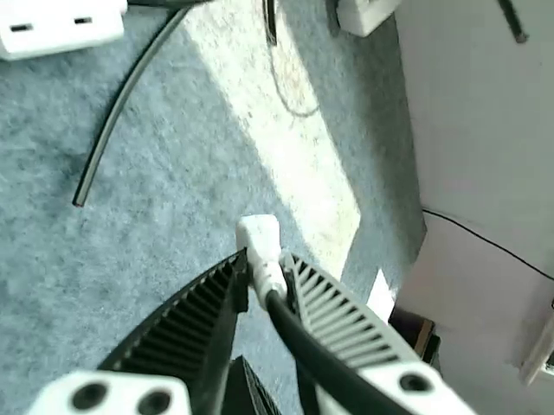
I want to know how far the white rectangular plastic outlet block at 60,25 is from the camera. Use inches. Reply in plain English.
It's 5.5 inches away.

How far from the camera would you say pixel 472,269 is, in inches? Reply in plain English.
Roughly 30.5 inches from the viewpoint.

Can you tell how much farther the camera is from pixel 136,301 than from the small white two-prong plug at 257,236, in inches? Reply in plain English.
That's about 3.5 inches.

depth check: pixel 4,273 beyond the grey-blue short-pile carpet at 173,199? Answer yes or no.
no

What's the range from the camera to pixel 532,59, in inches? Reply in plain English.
Roughly 14.9 inches.

